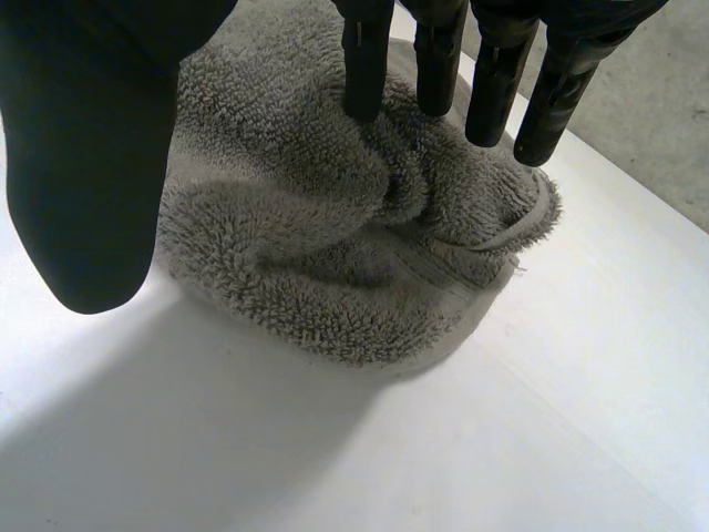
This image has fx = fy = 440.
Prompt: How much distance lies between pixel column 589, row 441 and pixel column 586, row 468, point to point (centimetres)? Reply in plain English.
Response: Pixel column 589, row 441 and pixel column 586, row 468 are 1.6 centimetres apart.

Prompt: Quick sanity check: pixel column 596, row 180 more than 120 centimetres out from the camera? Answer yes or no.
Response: No

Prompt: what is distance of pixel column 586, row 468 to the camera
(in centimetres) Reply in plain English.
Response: Looking through the camera, pixel column 586, row 468 is about 20.2 centimetres away.

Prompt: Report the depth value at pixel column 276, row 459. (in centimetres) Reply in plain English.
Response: The range from the camera to pixel column 276, row 459 is 15.2 centimetres.

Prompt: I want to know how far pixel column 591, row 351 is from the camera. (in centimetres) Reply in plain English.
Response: In camera coordinates, pixel column 591, row 351 has a depth of 26.0 centimetres.

